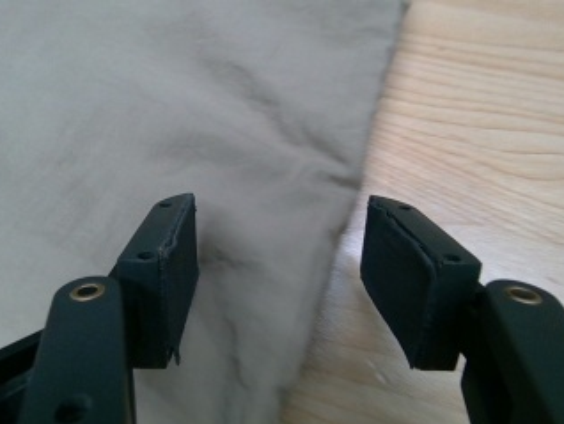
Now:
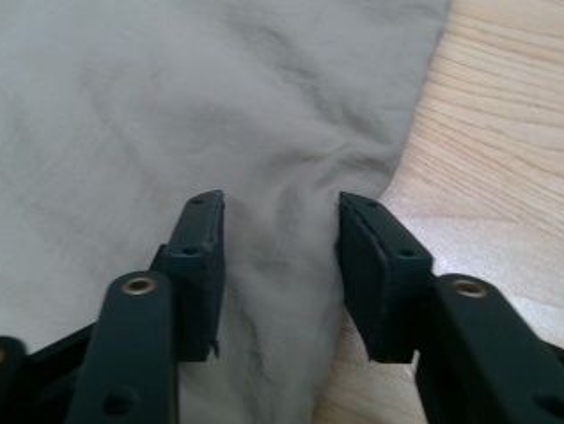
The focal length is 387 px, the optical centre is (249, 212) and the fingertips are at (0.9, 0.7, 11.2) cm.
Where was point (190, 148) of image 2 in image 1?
[167, 171]
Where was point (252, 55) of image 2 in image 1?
[221, 88]
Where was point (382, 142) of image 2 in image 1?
[341, 160]
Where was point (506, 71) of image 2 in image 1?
[465, 82]
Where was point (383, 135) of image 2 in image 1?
[341, 153]
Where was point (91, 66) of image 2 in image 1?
[74, 107]
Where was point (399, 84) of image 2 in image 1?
[353, 102]
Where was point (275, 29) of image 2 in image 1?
[239, 63]
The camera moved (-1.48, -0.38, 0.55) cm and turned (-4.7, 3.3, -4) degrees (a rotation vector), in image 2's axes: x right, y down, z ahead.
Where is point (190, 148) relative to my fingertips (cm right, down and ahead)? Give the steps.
Same point in image 1: (167, 171)
Lens distortion: small
Corrected for the turn = (167, 171) rotated by (4.7, -3.3, 4) degrees = (146, 131)
Shift in x = 146 - 190 = -44 px
Pixels from centre = 146 - 249 = -103 px
Depth = (focal length * move right - pixels from centre * move ahead) / shift = (387 * (-1.48) - (-103) * 0.55) / (-44) = (-572.76 - (-56.65)) / (-44) = -516.11 / (-44) = 11.7 cm
Right of the camera = (x - centre x) * depth / focal length = (190 - 249) * 11.7 / 387 = -1.8 cm
Down from the camera = (y - centre y) * depth / focal length = (148 - 212) * 11.7 / 387 = -1.9 cm
From the fingertips = (right, down, depth) - fingertips = (-1.8, -1.9, 11.7) - (0.9, 0.7, 11.2) = (-2.7, -2.6, 0.5) cm
If I closed now, would that point be between the fingertips? no
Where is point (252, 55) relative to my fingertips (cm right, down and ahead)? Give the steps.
Same point in image 1: (221, 88)
Lens distortion: small
Corrected for the turn = (221, 88) rotated by (4.7, -3.3, 4) degrees = (207, 49)
Shift in x = 207 - 252 = -45 px
Pixels from centre = 207 - 249 = -42 px
Depth = (focal length * move right - pixels from centre * move ahead) / shift = (387 * (-1.48) - (-42) * 0.55) / (-45) = (-572.76 - (-23.1)) / (-45) = -549.66 / (-45) = 12.2 cm
Right of the camera = (x - centre x) * depth / focal length = (252 - 249) * 12.2 / 387 = 0.1 cm
Down from the camera = (y - centre y) * depth / focal length = (55 - 212) * 12.2 / 387 = -4.9 cm
From the fingertips = (right, down, depth) - fingertips = (0.1, -4.9, 12.2) - (0.9, 0.7, 11.2) = (-0.8, -5.6, 1.0) cm
If I closed now, would that point be between the fingertips? no
